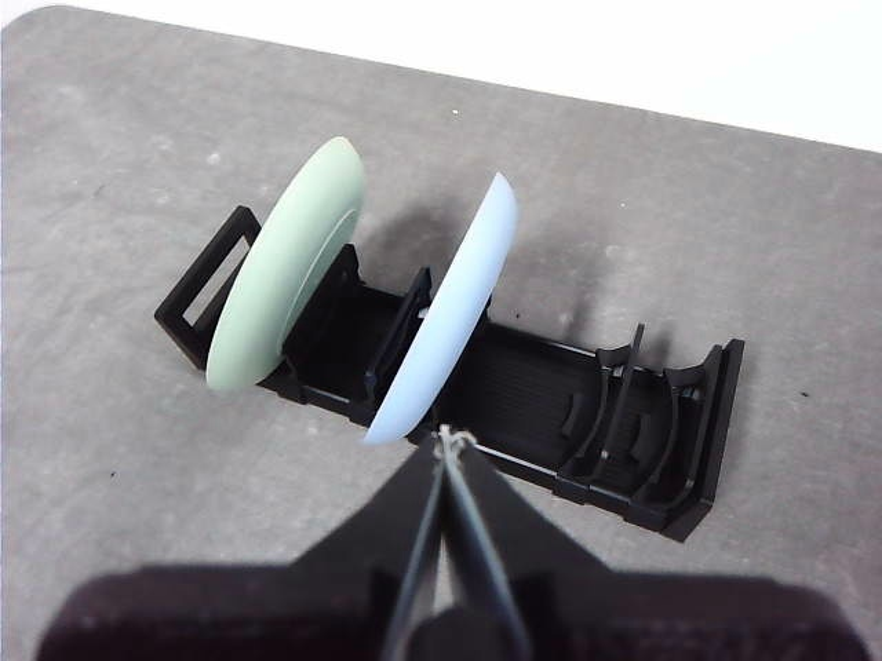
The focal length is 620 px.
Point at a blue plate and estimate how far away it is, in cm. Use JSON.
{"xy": [448, 310], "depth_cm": 30.9}
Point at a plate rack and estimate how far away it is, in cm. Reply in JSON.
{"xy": [551, 400], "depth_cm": 47.2}
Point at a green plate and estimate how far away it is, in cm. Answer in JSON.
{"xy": [287, 282], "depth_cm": 37.2}
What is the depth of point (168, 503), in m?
0.458
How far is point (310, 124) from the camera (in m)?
0.675
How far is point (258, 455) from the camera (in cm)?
47.5
